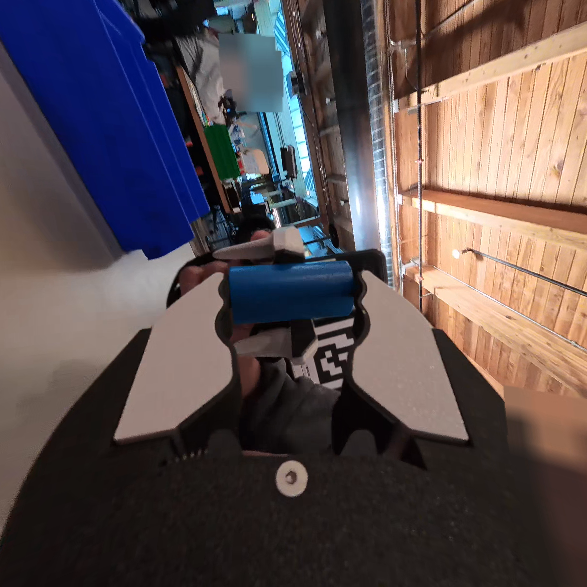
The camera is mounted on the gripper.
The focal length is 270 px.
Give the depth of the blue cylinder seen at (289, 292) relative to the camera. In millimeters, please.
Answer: 128 millimeters
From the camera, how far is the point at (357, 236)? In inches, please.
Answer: 185.4 inches
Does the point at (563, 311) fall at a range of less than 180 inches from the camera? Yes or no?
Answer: yes
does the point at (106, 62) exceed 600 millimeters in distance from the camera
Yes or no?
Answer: no
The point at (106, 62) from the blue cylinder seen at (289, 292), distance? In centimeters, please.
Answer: 33.6 centimeters
